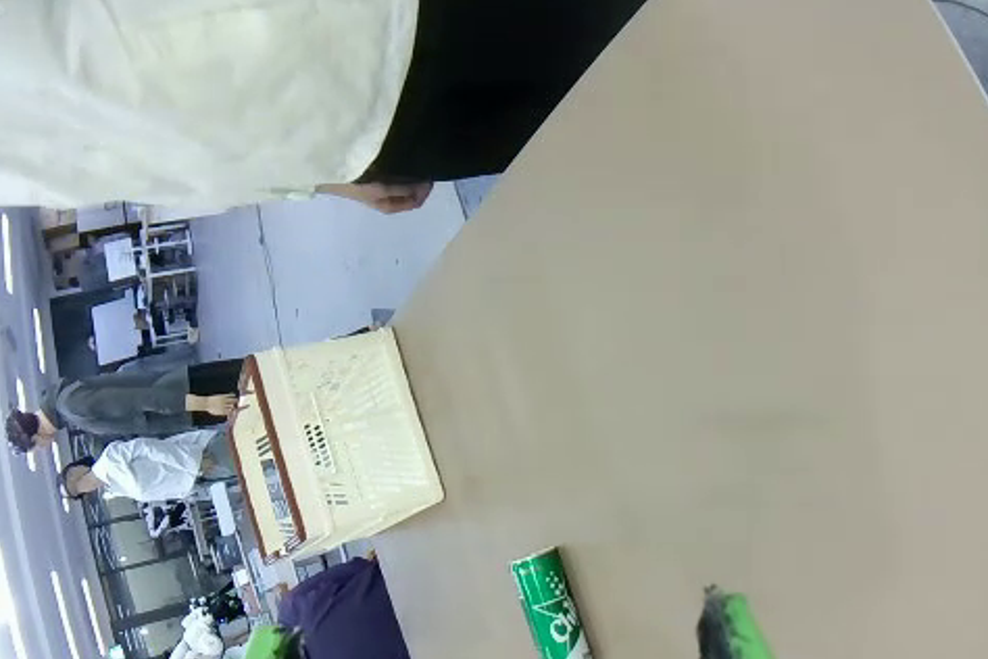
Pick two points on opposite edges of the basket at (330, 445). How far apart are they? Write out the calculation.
Real span ≈ 26.3 cm
Edges: (302, 346), (359, 536)
Span in pixels = √((359 − 302)² + (536 − 346)²) = 198 px
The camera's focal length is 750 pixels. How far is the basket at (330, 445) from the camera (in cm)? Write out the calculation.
Distance = focal length × real span / span in pixels = 750 × 26.3 / 198 = 99.6 cm
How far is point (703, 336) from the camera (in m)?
0.531
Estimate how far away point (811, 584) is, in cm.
48.8
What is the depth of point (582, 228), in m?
0.623
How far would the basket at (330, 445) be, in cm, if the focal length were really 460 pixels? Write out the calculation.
Distance = focal length × real span / span in pixels = 460 × 26.3 / 198 = 61.1 cm
